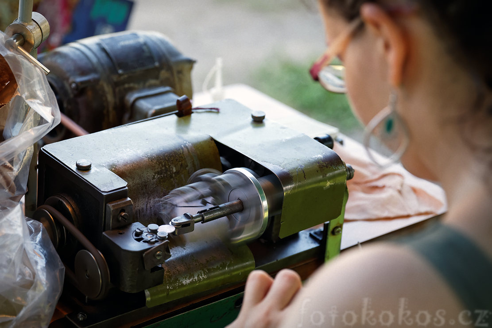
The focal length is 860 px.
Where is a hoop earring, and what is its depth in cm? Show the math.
Location: (386, 136)
Edge pixels: (381, 167), (393, 90)
Size in pixels = √((393 - 381)² + (167 - 90)²) = 78 px
Physical size ≈ 6.2 cm
Depth = focal length · physical size / size in pixels = 860 · 6.2 / 78 = 68.4 cm
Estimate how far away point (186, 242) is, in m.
0.963
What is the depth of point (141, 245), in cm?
87.5
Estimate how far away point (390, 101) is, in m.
0.671
